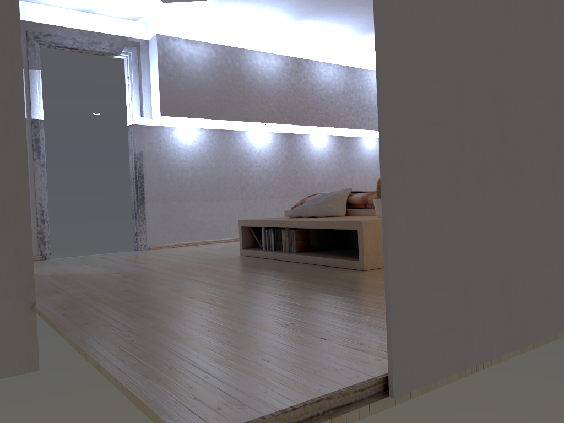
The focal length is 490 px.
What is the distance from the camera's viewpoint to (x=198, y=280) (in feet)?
9.62

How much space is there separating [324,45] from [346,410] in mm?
5701

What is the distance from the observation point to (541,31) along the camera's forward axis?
1.47 metres

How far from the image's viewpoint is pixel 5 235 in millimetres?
2316

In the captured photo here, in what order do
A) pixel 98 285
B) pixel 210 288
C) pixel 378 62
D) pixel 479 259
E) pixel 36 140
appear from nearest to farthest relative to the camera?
pixel 378 62 → pixel 479 259 → pixel 210 288 → pixel 98 285 → pixel 36 140

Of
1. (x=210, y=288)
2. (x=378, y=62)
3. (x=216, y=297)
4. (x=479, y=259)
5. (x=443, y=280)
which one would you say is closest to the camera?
(x=378, y=62)

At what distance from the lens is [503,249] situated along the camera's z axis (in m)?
1.33

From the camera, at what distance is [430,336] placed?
1.15 meters

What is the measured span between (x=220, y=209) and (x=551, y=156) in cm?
440

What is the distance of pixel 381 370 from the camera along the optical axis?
1.25 m

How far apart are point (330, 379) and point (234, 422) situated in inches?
12.0

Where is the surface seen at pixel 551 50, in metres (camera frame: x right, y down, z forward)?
(0.83, -0.49, 1.50)

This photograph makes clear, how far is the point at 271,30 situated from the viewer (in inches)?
216

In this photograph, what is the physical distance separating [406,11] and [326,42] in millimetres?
5184

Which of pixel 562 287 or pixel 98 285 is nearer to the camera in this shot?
pixel 562 287

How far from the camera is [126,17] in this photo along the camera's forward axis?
4948mm

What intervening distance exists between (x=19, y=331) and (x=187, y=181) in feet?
10.4

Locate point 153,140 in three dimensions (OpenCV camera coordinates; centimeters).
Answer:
(-135, -75, 517)

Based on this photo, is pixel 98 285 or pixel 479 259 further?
pixel 98 285

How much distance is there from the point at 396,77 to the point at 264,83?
480 cm

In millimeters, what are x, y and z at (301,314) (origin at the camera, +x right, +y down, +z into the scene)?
(77, 405, 1927)

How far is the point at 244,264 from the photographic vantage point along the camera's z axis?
360 cm

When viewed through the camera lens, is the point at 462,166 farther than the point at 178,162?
No
